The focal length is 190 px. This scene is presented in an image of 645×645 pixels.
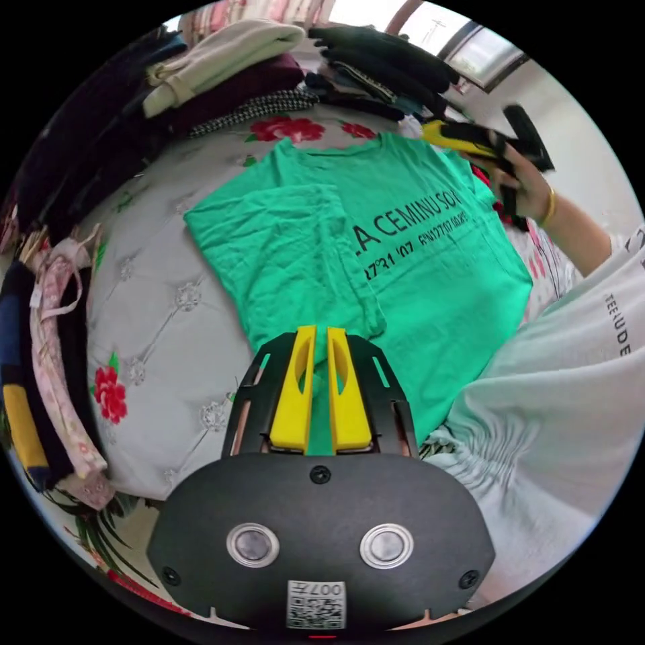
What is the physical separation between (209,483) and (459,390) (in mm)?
318

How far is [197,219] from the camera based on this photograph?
0.18 meters

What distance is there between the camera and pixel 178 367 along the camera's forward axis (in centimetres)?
18.0

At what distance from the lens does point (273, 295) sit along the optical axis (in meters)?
0.20

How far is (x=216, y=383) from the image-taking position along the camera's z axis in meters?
0.19

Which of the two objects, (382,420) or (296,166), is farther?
(296,166)

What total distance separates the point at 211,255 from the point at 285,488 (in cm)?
23.0

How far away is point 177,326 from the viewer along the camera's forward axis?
0.608ft

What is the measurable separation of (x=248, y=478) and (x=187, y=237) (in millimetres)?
281

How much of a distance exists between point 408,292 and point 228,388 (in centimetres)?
25.7

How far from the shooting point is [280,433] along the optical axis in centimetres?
6.2

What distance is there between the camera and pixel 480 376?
253 millimetres

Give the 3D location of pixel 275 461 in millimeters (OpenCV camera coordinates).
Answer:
(-15, 40, 48)

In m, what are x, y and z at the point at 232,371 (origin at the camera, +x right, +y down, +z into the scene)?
(-0.104, 0.047, 0.194)

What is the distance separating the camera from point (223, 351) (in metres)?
0.20

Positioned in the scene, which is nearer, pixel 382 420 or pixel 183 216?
pixel 382 420

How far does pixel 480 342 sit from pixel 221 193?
463 millimetres

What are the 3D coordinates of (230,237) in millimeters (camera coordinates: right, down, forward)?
(-110, -106, 188)

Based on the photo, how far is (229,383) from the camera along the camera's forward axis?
19.1 centimetres

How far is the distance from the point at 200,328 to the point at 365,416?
0.20 m

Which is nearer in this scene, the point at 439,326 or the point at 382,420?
the point at 382,420

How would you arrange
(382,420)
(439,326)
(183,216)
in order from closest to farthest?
(382,420)
(183,216)
(439,326)

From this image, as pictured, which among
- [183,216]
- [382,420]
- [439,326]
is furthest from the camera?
[439,326]
